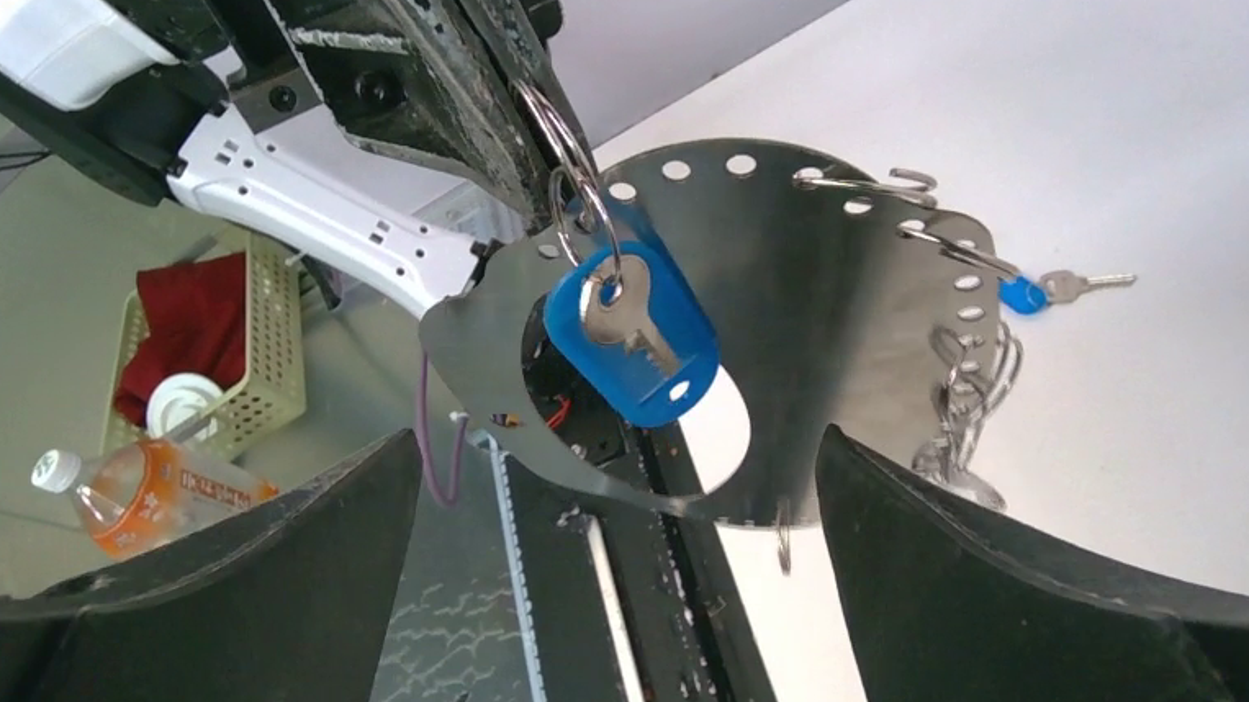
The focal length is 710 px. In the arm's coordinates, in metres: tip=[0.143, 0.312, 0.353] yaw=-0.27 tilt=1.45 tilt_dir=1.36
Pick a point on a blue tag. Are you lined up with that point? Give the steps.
Blue tag: pixel (649, 396)
Where the gripper would land, going straight down: (869, 668)
Gap right in the image: about 0.021 m, ignoring height (the point only appears left of the landing spot because of the viewpoint)
Gap up in the image: about -0.008 m, ignoring height (the point only appears above the landing spot because of the viewpoint)
Image right, in the arm's axes = (cos(yaw), sin(yaw)) = (cos(-0.27), sin(-0.27)) = (0.964, -0.267)
Image up, in the arm's axes = (-sin(yaw), cos(yaw)) = (0.267, 0.964)
Move = gap right * image right + gap up * image up = 0.021 * (0.964, -0.267) + (-0.008) * (0.267, 0.964) = (0.018, -0.013) m
New position = tip + move = (0.143, 0.312) + (0.018, -0.013) = (0.161, 0.299) m
Distance to move = sqrt(0.018^2 + (-0.013)^2) = 0.022 m
Lined up (within 0.02 m)? 0.022 >= 0.02, so no
